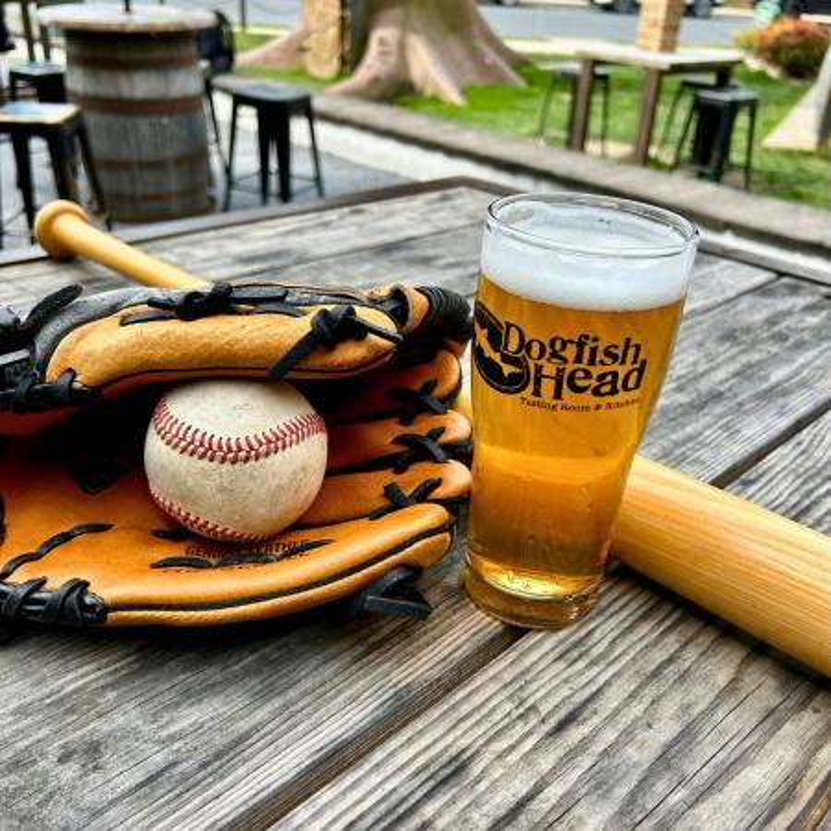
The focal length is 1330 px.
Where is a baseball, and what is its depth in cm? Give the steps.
Pixel: (235, 457)
Endpoints: (144, 455), (325, 460)
Size in pixels = sqrt((325 - 144)^2 + (460 - 455)^2) = 181 px
Real size ≈ 7.1 cm
Depth = focal length * real size / size in pixels = 1330 * 7.1 / 181 = 52.2 cm
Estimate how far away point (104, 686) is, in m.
0.499
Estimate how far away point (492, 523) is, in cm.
53.0
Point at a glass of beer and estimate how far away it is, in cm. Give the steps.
Pixel: (564, 390)
Endpoints: (519, 623), (601, 198)
Size in pixels = sqrt((601 - 519)^2 + (623 - 198)^2) = 433 px
Real size ≈ 16.2 cm
Depth = focal length * real size / size in pixels = 1330 * 16.2 / 433 = 49.8 cm
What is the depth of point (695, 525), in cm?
56.0
